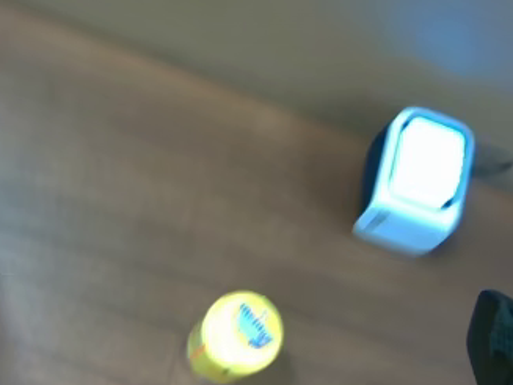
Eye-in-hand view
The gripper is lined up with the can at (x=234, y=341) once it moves 1.3 cm right and 21.2 cm down.
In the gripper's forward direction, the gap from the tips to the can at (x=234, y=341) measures 18.7 cm.
